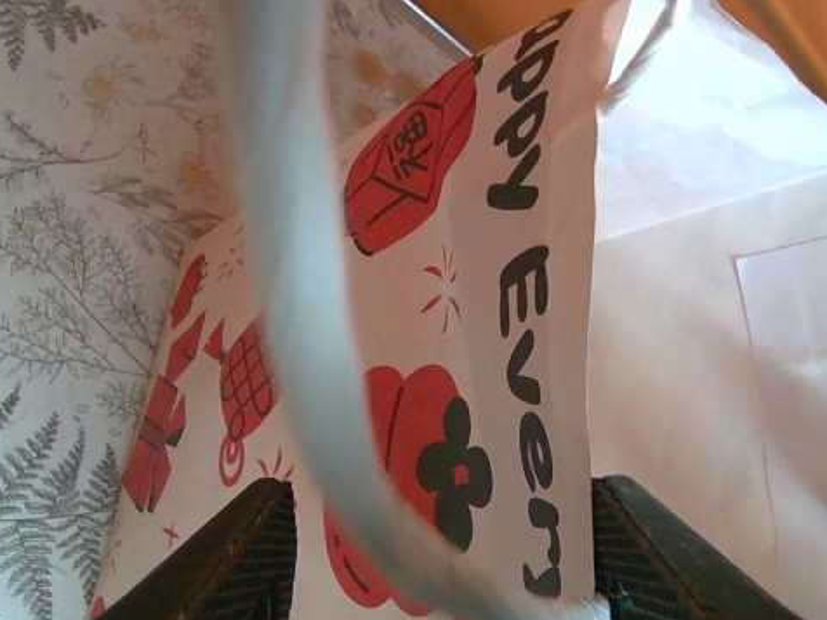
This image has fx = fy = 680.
What horizontal-and-vertical displacement aligns the gripper with the paper bag located at 468,190 in centimetres?
Answer: right: 0.6 centimeters, then up: 2.2 centimeters
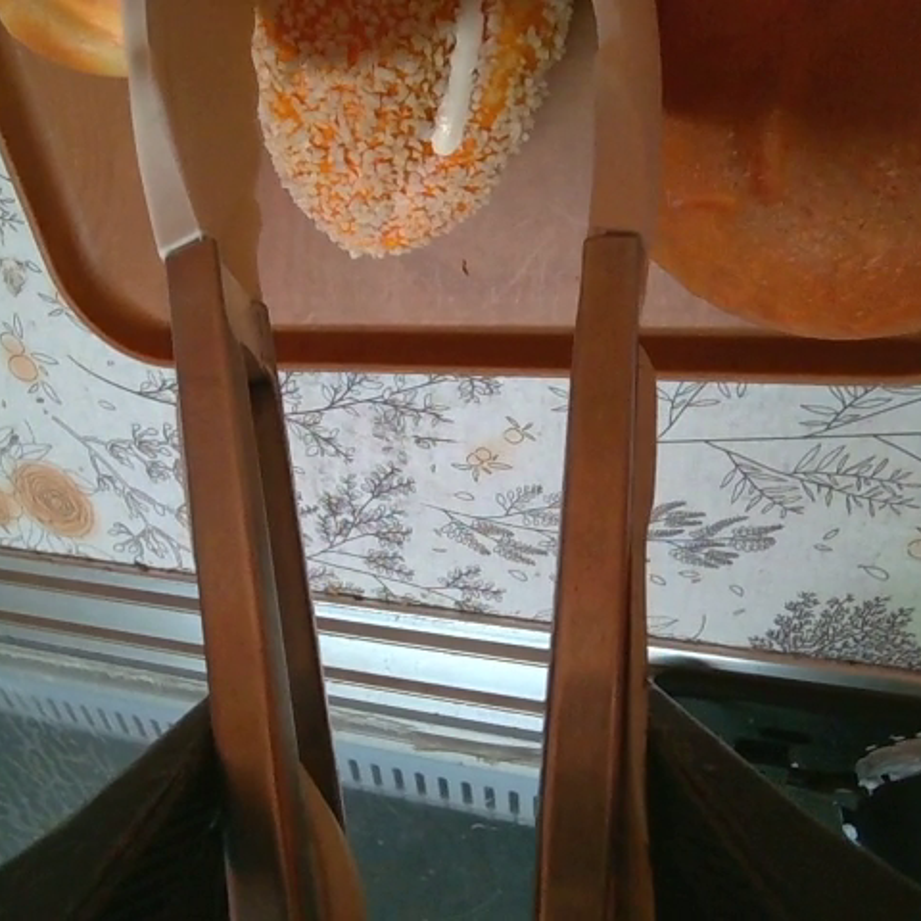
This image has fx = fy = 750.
What horizontal-and-vertical displacement aligns the gripper with the rough seeded roll located at 398,104 in centimetres?
Answer: left: 0.5 centimeters, then up: 7.0 centimeters
